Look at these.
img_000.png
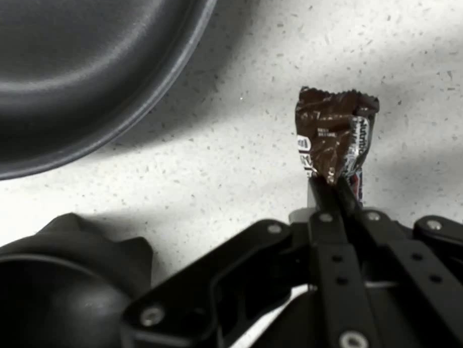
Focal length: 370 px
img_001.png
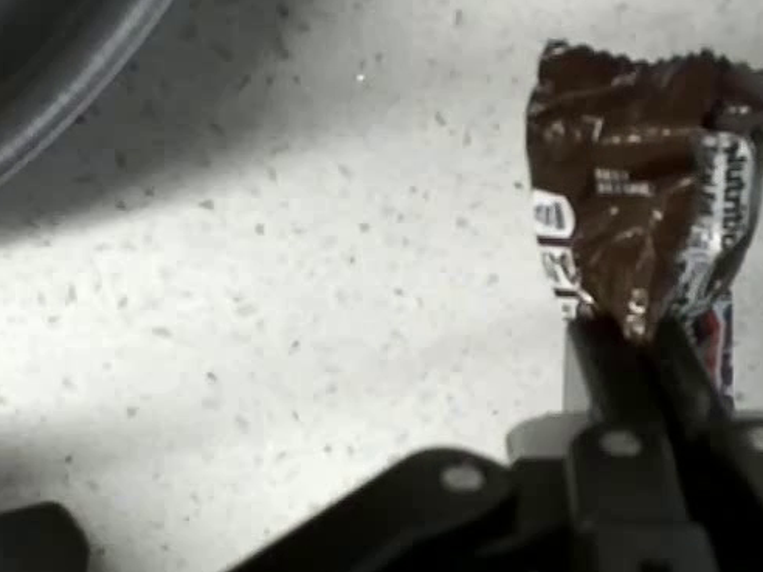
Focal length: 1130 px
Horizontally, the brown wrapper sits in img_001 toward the right.
